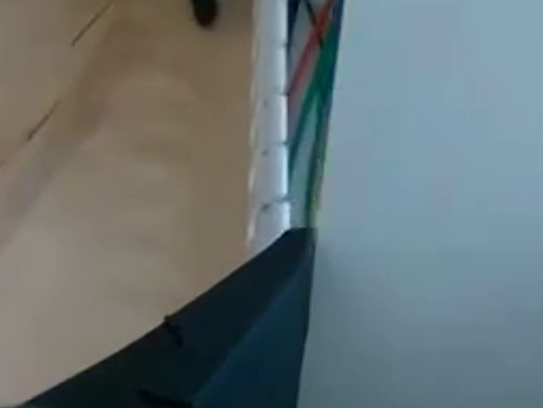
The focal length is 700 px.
ok so pixel (436, 363) and pixel (82, 63), which one is further away from the camera in this shot
Reply in plain English.
=> Comparing pixel (436, 363) with pixel (82, 63), the object at greater depth is pixel (82, 63).
Pixel (383, 394) or pixel (125, 232), farther from camera? Reply in plain English.
=> As for pixel (383, 394) and pixel (125, 232), the farther away is pixel (125, 232).
Now find how far pixel (383, 394) is from pixel (125, 232). [cm] Reply in plain English.
=> The estimated distance from pixel (383, 394) to pixel (125, 232) is 12.7 cm.
Guess how far pixel (22, 93) is from the lens. [cm] Reply in plain English.
=> From the lens, pixel (22, 93) is about 21.4 cm away.
Depth estimate for pixel (101, 134), please. [cm] Reply in plain English.
=> Seen from the camera, pixel (101, 134) lies at a depth of 21.3 cm.
how far is pixel (82, 63) from pixel (101, 134) in real life
[cm] Reply in plain English.
=> Taking depth into account, pixel (101, 134) and pixel (82, 63) are 2.3 cm apart.
